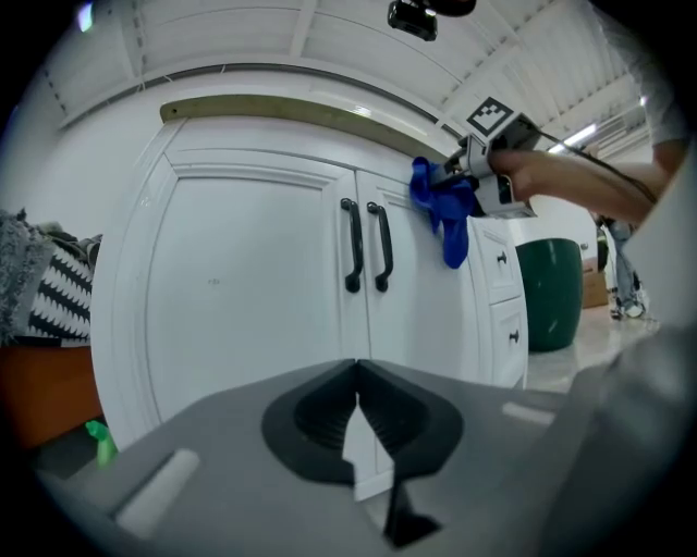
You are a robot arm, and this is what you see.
[request] Tell me how far it is between the surface at column 362, row 161 and the surface at column 393, row 309.
[reply] 235 mm
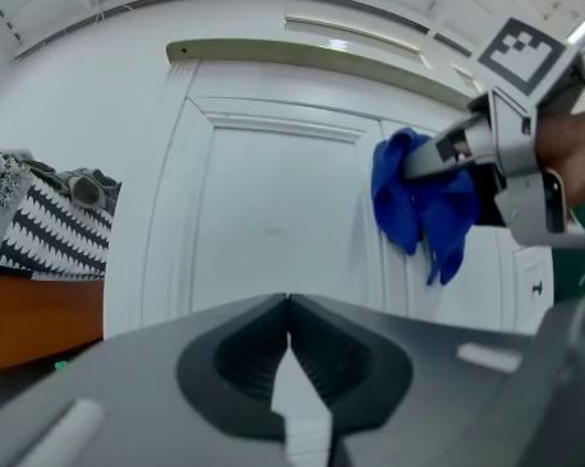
[request] Tell me how far it is between the surface at column 335, row 125 and the surface at column 162, row 93.
[reply] 254 mm
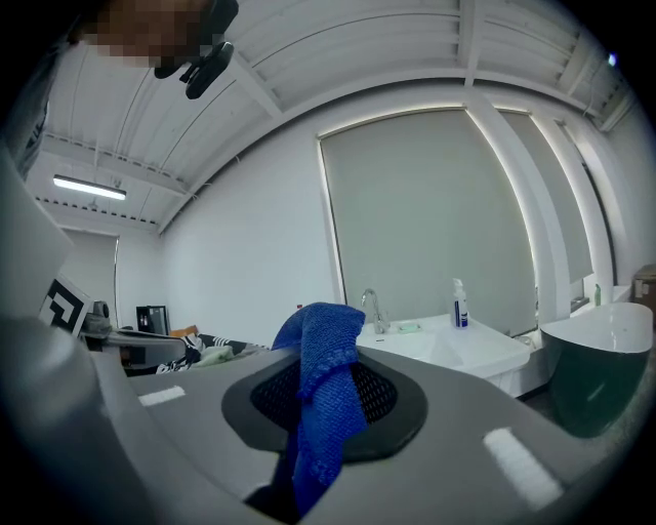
[request] Tell me how far it is between the surface at column 449, row 299 and the surface at column 208, row 292.
[reply] 2331 mm
